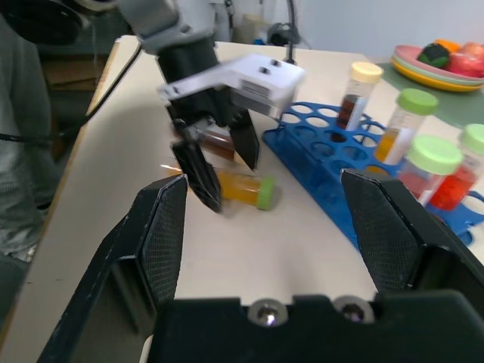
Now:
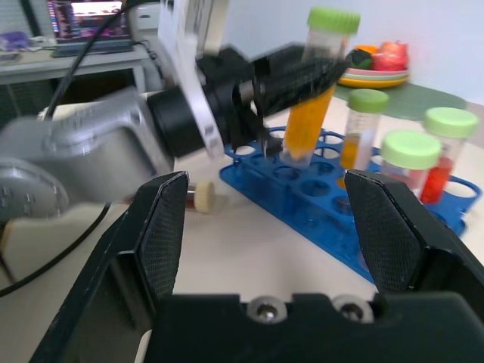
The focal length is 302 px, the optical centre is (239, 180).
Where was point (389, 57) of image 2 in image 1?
[468, 60]
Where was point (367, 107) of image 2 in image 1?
[415, 108]
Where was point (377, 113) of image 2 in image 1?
[425, 115]
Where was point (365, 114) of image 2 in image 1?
[411, 114]
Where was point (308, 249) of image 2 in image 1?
[322, 219]
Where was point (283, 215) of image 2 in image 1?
[309, 185]
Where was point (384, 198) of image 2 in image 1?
on the gripper
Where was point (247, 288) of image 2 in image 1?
[261, 234]
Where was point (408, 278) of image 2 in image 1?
on the gripper
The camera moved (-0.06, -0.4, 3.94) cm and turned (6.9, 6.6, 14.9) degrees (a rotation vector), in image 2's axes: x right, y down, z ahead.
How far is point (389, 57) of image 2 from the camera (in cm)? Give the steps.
In image 1: (468, 60)
Lens distortion: small
Without the rotation = (468, 60) rotated by (-6.9, -6.6, -14.9) degrees = (380, 63)
Disparity in x = 380 - 389 = -9 px, too small to triangulate
Depth ≈ 64.3 cm
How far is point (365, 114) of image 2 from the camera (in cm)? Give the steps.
In image 1: (411, 114)
Lens distortion: small
Without the rotation = (411, 114) rotated by (-6.9, -6.6, -14.9) degrees = (348, 119)
Disparity in x = 348 - 365 = -17 px
Pixels from centre = 348 - 239 = 109 px
Depth = (focal length · move right - pixels from centre · move ahead) / disparity = (302 · (-0.06) - 109 · 3.94) / (-17) = (-18.12 - 429.46) / (-17) = -447.58 / (-17) = 26.3 cm
